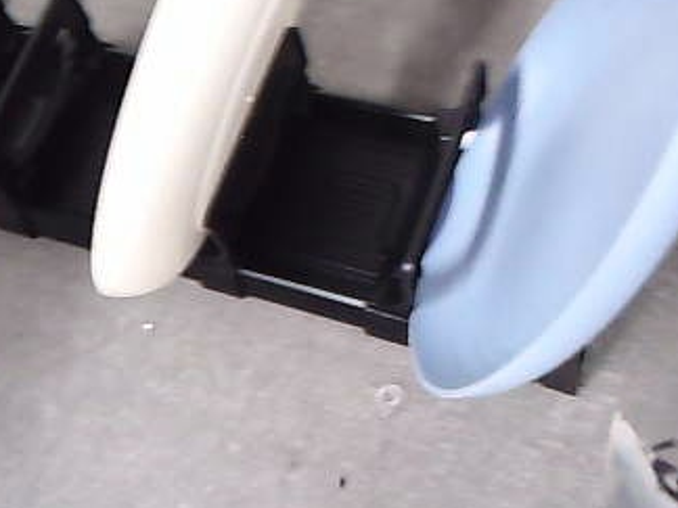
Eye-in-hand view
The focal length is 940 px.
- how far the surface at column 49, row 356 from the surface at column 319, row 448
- 15.0 cm
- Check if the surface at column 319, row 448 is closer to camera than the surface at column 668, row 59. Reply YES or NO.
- NO
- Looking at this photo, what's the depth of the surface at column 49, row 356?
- 47.3 cm
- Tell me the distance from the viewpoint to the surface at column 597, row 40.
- 40.0 cm
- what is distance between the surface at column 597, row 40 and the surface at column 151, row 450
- 27.0 cm
